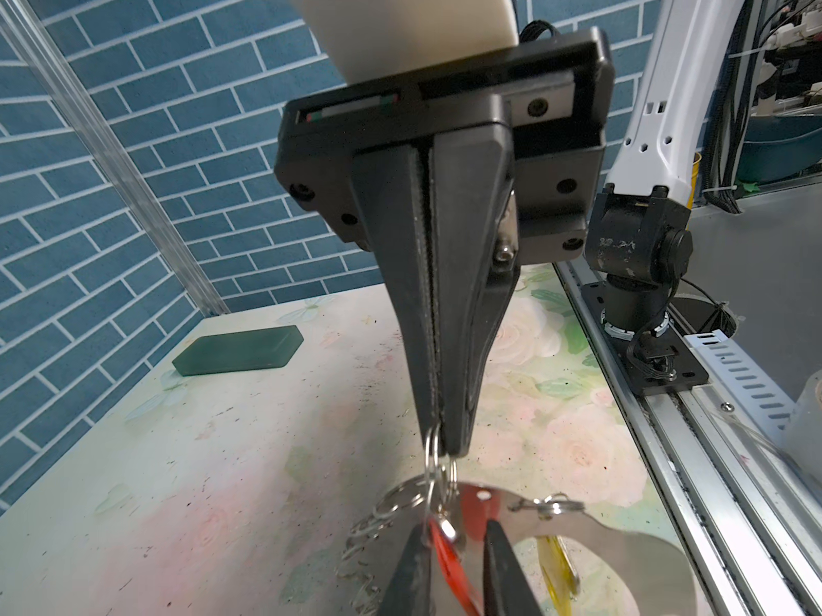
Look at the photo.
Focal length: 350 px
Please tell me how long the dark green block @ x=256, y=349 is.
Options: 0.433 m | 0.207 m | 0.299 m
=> 0.207 m
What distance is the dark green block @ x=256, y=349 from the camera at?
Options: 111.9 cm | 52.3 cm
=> 52.3 cm
